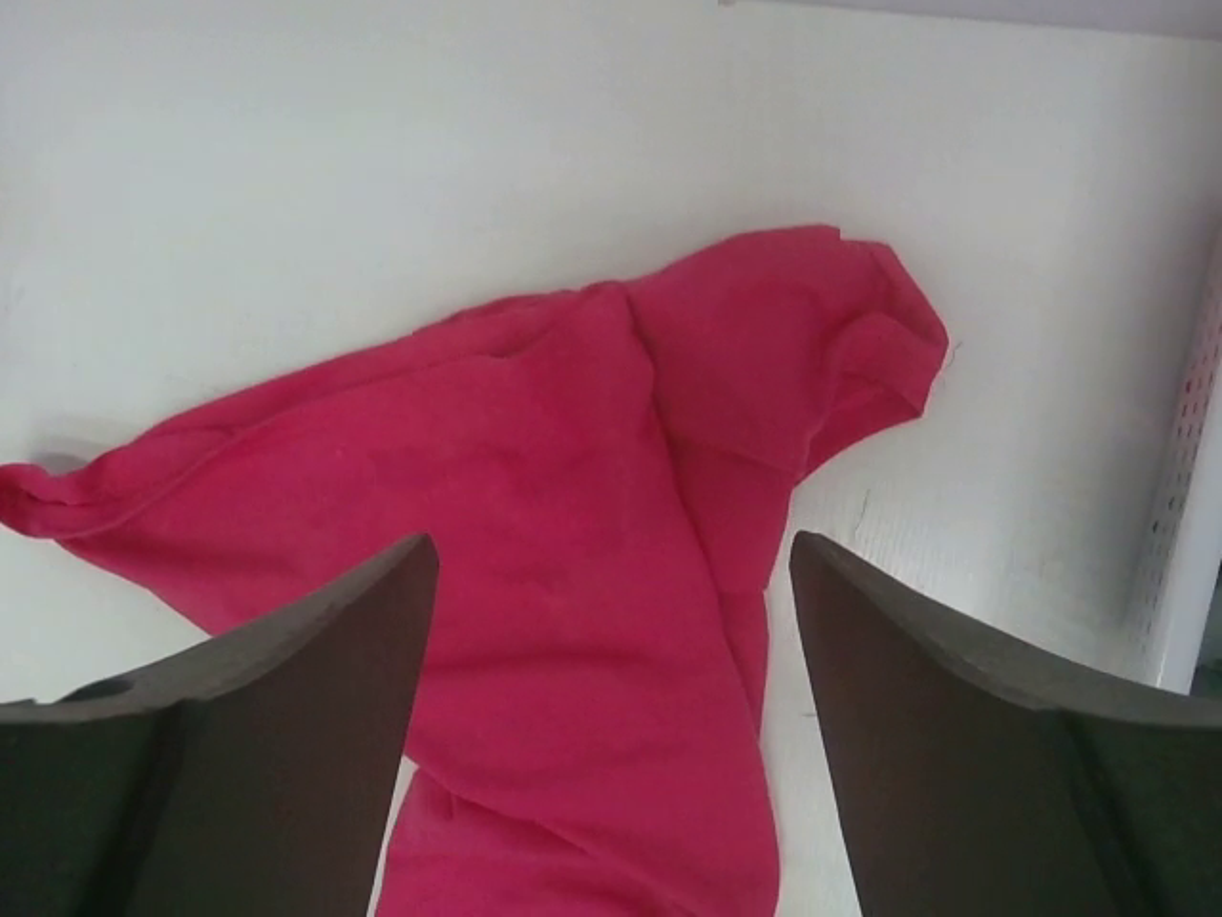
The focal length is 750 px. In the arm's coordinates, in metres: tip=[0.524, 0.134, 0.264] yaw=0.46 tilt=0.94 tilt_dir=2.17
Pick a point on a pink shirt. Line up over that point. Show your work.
Pink shirt: at (573, 516)
Spot straight below the gripper: (692, 526)
Error right in the image ≈ -0.064 m
Error up in the image ≈ 0.005 m
Image right, in the arm's axes = (cos(yaw), sin(yaw)) = (cos(0.46), sin(0.46)) = (0.896, 0.444)
Image up, in the arm's axes = (-sin(yaw), cos(yaw)) = (-0.444, 0.896)
Move = error right × image right + error up × image up = -0.064 × (0.896, 0.444) + 0.005 × (-0.444, 0.896) = (-0.060, -0.024) m
New position = tip + move = (0.524, 0.134) + (-0.060, -0.024) = (0.464, 0.110) m
Length of the move = √((-0.060)² + (-0.024)²) = 0.065 m
Lined up to begin with (within 0.02 m)? 0.065 ≥ 0.02, so no
